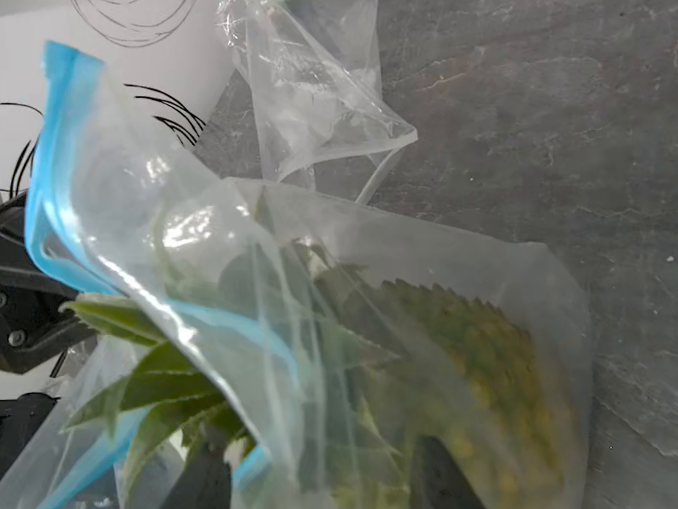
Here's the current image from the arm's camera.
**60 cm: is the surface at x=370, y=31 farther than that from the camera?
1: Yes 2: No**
2

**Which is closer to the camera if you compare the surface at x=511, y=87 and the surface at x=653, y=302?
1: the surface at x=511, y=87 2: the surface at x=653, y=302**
2

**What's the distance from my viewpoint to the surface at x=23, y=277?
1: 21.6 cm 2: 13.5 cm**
1

